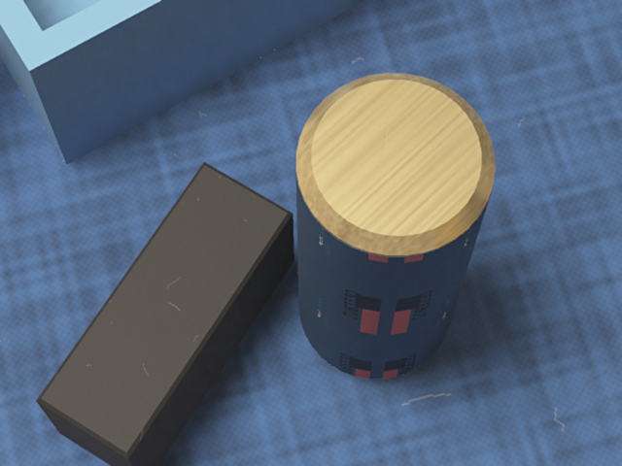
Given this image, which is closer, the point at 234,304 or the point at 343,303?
the point at 343,303

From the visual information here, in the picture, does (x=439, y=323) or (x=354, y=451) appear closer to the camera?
(x=439, y=323)

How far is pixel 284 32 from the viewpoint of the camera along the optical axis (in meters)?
0.533

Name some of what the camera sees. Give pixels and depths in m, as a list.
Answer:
- block (171, 322): 0.453 m

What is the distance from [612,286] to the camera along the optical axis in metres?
0.508

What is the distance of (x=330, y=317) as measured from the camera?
17.47 inches

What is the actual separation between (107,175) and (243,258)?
0.284 feet

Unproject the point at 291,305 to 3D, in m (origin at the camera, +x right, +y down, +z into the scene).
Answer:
(-0.007, 0.025, 0.506)

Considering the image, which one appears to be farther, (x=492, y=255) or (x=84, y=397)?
(x=492, y=255)

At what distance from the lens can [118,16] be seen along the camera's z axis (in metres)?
0.461

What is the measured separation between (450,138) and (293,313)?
141 millimetres

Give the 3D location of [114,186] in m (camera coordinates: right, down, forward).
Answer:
(-0.071, -0.017, 0.521)

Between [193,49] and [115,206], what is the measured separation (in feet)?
0.209

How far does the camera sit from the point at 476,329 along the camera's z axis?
502 mm

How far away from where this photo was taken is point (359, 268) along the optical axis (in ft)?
1.275

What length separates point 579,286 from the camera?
20.00 inches

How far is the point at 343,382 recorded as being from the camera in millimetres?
496

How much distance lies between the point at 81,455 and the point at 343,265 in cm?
14.4
